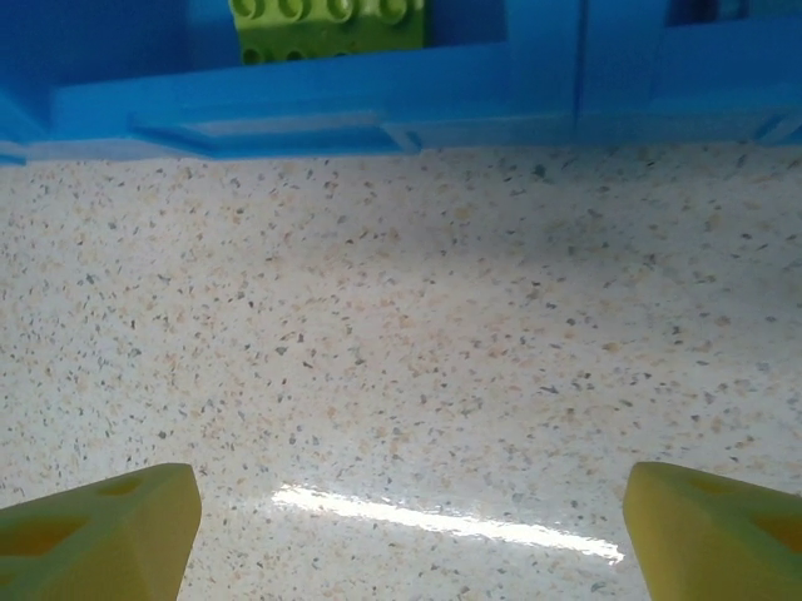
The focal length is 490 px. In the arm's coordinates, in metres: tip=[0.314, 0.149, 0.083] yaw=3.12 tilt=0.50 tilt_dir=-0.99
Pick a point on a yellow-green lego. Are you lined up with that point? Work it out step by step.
Yellow-green lego: at (277, 30)
Spot straight below the gripper: (475, 397)
Offset right in the image ≈ -0.057 m
Offset up in the image ≈ 0.118 m
Image right, in the arm's axes = (cos(yaw), sin(yaw)) = (cos(3.12), sin(3.12)) = (-1.000, 0.022)
Image up, in the arm's axes = (-sin(yaw), cos(yaw)) = (-0.022, -1.000)
Move = offset right × image right + offset up × image up = -0.057 × (-1.000, 0.022) + 0.118 × (-0.022, -1.000) = (0.054, -0.119) m
Goal = tip + move = (0.314, 0.149) + (0.054, -0.119) = (0.368, 0.030) m
Distance to move = √(0.054² + (-0.119)²) = 0.131 m
Lined up (within 0.02 m)? 0.131 ≥ 0.02, so no
